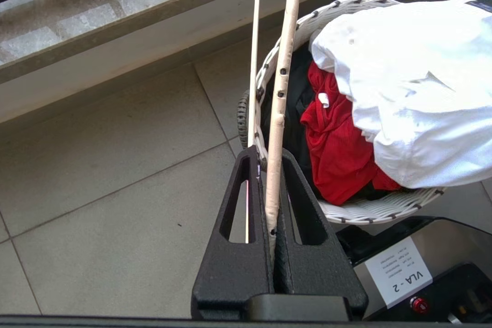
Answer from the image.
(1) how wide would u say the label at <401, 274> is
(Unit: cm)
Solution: Probably around 9.8 cm.
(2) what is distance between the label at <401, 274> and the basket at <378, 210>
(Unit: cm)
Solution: I'd say 14.6 cm.
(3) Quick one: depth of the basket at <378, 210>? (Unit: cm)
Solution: About 49.0 cm.
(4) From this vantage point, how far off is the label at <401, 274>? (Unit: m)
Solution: That's 0.536 m.
